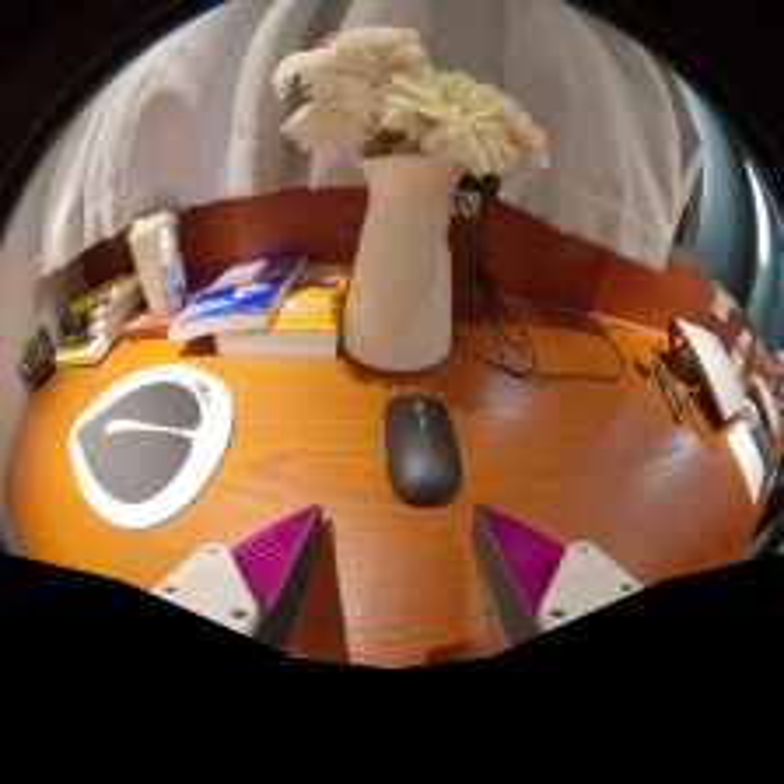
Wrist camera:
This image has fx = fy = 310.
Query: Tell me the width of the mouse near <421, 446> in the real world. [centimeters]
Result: The mouse near <421, 446> measures 5.3 cm across.
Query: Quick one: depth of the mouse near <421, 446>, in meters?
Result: The mouse near <421, 446> is at a depth of 0.226 m.
